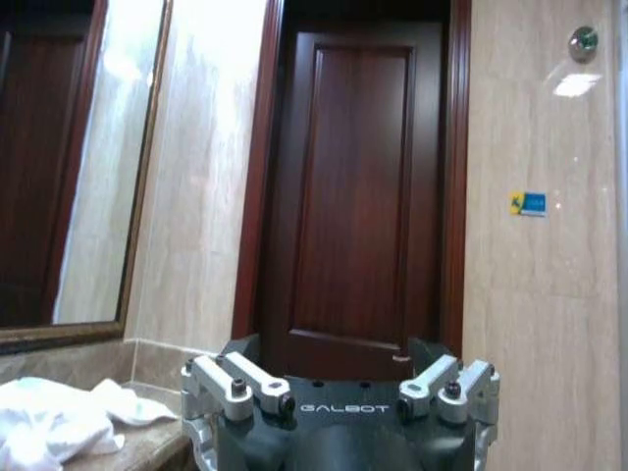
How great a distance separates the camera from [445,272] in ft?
3.570

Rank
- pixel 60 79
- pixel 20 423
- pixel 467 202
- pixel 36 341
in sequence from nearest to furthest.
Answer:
pixel 20 423
pixel 36 341
pixel 467 202
pixel 60 79

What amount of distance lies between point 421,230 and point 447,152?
0.232 meters

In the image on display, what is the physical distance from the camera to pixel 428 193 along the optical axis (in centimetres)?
122.2

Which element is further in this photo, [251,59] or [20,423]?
[251,59]

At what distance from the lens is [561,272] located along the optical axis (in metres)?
1.037

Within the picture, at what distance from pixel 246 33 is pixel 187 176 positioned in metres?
0.492

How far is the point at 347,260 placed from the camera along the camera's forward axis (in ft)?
4.045

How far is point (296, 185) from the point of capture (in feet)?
4.229

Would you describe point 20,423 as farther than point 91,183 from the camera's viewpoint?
No

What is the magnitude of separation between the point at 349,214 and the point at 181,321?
2.292 ft

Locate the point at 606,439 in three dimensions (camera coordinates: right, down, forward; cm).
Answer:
(87.6, 45.6, 96.5)

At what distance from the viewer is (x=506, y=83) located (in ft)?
3.607

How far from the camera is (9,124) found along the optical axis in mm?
1403

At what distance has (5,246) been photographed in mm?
1328

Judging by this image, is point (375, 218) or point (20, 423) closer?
point (20, 423)

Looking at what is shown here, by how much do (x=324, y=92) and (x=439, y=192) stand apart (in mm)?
557

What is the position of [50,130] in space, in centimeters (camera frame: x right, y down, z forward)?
(-117.5, -35.6, 137.7)

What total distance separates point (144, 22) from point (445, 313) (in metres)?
1.454

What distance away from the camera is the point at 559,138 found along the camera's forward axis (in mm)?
1077

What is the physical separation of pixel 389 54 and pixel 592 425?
120.3cm

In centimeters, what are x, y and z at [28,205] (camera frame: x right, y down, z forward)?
(-123.8, -10.8, 134.3)

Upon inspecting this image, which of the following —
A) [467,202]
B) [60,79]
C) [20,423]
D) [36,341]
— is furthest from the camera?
[60,79]
